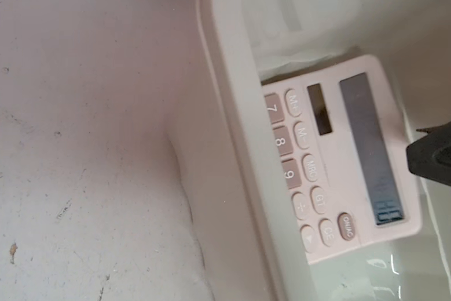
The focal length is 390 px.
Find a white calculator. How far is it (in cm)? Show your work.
Position in the image: (336, 118)
Opposite edges: (321, 70), (371, 244)
Apparent span = sqrt((371 - 321)^2 + (244 - 70)^2) = 181 px
True span ≈ 11.1 cm
Distance from the camera = focal length * true span / apparent span = 390 * 11.1 / 181 = 23.9 cm
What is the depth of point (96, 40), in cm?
25.4
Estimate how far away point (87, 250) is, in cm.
23.9
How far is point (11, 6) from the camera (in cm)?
23.7
